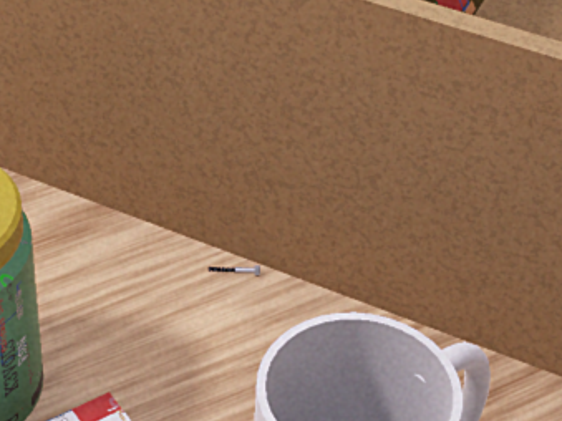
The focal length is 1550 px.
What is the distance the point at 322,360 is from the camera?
58.7cm

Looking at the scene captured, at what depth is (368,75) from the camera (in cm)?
63.9

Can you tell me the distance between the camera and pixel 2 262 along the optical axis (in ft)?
1.954

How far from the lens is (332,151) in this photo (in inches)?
26.60

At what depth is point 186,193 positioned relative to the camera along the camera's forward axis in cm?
73.4

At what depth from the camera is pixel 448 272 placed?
693mm
